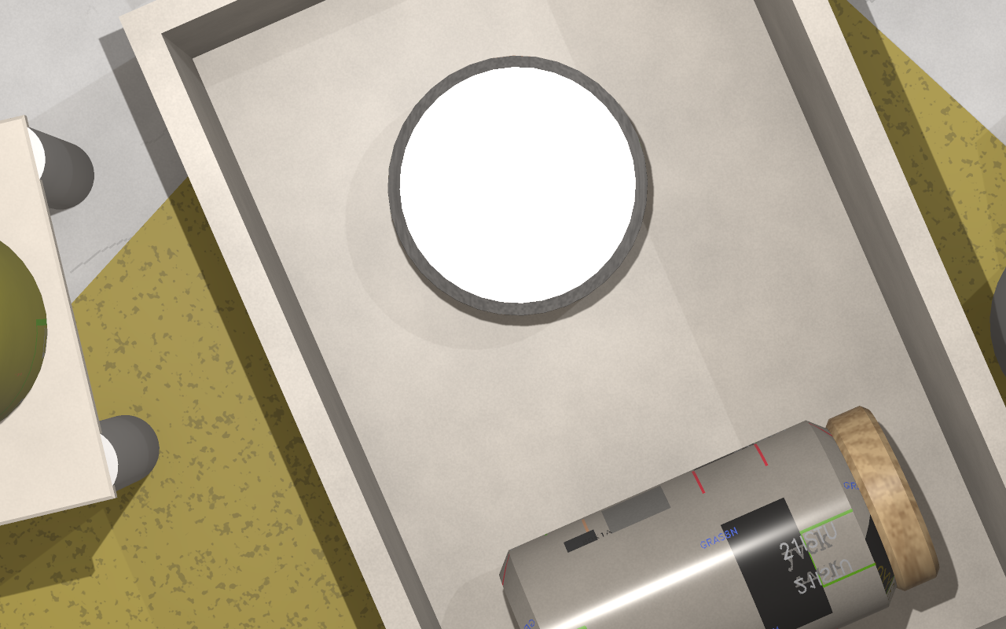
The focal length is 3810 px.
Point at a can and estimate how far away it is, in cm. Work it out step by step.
Location: (517, 185)
Edges: (388, 185), (647, 185)
Apparent span = 647 − 388 = 259 px
Real span ≈ 8.4 cm
Distance = focal length × real span ÷ apparent span = 3810 × 8.4 ÷ 259 = 123.6 cm
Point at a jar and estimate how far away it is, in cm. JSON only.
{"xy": [739, 542], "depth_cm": 121.2}
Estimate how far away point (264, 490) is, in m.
1.280
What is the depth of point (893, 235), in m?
1.166
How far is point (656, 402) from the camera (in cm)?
127.7
